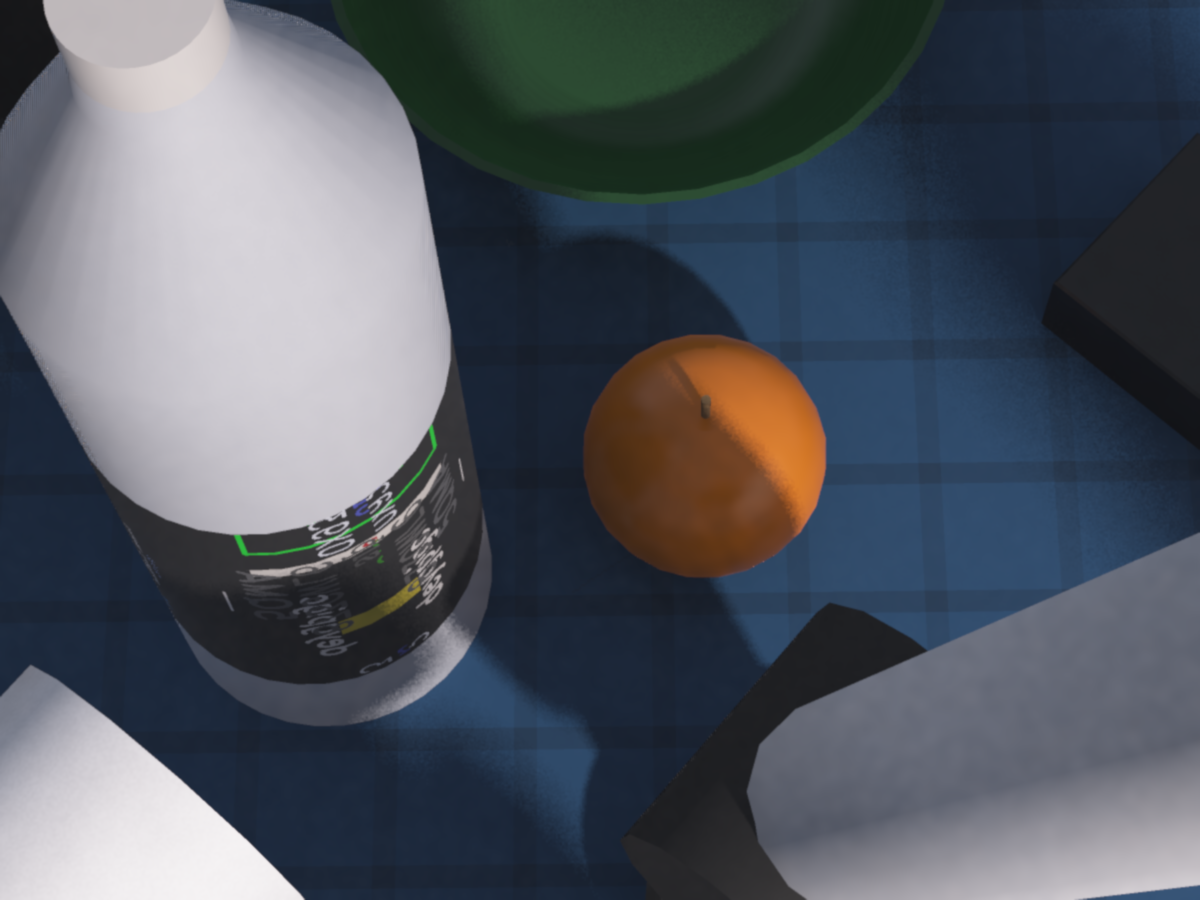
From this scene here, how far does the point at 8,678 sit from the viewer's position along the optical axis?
0.762 metres

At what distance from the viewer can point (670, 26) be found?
0.826 metres

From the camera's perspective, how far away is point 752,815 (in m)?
0.587

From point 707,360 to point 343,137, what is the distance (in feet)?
0.710

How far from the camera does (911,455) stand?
779 mm

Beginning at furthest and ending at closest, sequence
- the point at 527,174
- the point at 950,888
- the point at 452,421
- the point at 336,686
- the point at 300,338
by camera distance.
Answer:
the point at 527,174 > the point at 336,686 > the point at 452,421 > the point at 300,338 > the point at 950,888

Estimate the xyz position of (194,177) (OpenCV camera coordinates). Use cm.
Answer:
(-7.3, -4.9, 50.5)

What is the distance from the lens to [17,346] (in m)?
0.798

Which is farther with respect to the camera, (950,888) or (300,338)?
(300,338)

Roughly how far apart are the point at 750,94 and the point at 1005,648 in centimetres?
40.5

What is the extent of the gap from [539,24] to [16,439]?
196 mm

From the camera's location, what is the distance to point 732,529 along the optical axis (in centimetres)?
72.3

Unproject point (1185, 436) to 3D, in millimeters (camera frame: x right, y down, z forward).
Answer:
(163, -4, 777)

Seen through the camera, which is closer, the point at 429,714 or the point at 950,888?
the point at 950,888

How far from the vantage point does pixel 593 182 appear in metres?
0.784

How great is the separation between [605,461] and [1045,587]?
13.0cm

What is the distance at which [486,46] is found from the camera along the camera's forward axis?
32.43 inches

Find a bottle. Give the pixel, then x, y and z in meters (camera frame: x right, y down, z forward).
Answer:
(252, 344), at (-0.066, -0.020, 0.532)
